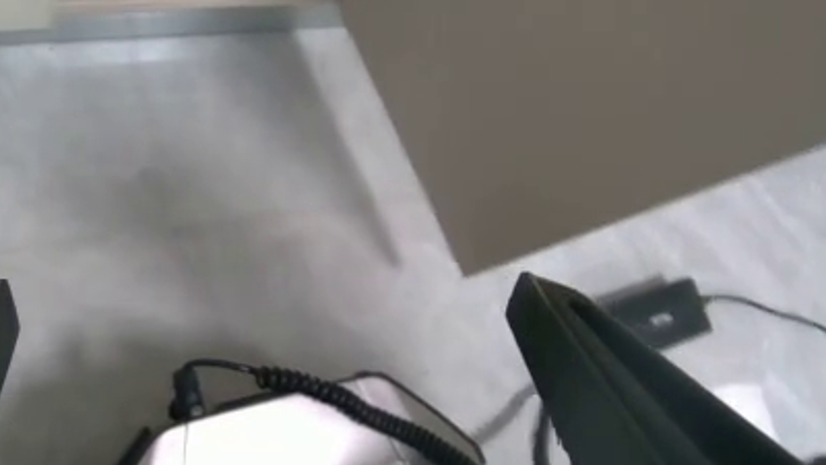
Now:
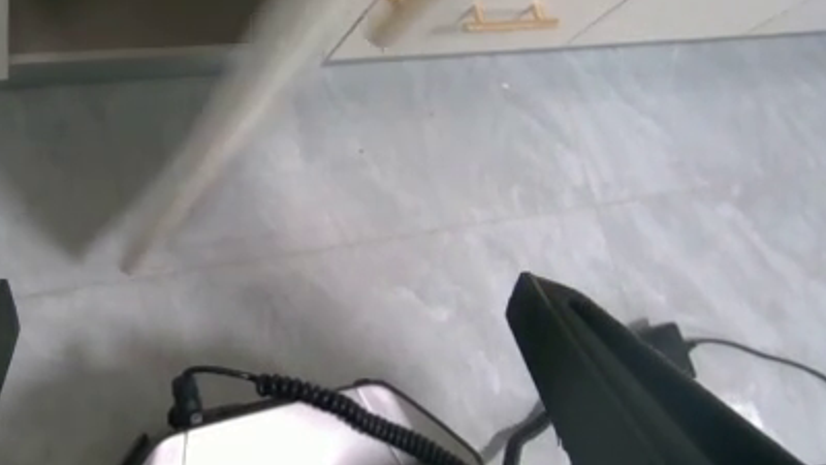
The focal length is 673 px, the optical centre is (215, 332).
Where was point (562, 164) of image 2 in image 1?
hidden
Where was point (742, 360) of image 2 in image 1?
[756, 318]
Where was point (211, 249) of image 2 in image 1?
[243, 200]
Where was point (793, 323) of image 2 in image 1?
[806, 283]
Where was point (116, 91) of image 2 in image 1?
[150, 48]
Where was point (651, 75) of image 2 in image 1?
hidden
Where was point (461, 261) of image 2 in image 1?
hidden
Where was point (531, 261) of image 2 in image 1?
hidden
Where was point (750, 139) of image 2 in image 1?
hidden
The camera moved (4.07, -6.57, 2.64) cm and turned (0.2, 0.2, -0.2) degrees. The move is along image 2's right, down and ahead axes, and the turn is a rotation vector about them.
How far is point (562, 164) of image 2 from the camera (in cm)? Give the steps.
Same point in image 1: hidden, so can't triangulate
Estimated depth ≈ 109.0 cm
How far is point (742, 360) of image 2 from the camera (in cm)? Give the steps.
Same point in image 1: (756, 318)
Lens distortion: too large to triangulate
Estimated depth ≈ 111.5 cm
